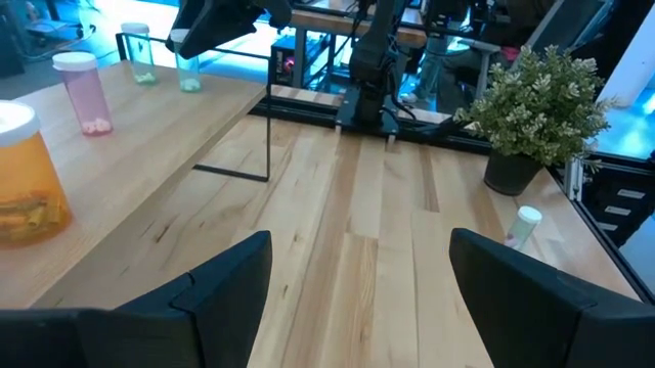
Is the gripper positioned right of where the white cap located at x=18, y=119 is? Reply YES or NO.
YES
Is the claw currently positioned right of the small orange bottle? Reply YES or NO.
YES
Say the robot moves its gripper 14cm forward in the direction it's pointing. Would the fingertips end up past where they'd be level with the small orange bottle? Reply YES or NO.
YES
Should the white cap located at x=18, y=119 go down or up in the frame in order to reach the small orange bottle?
down
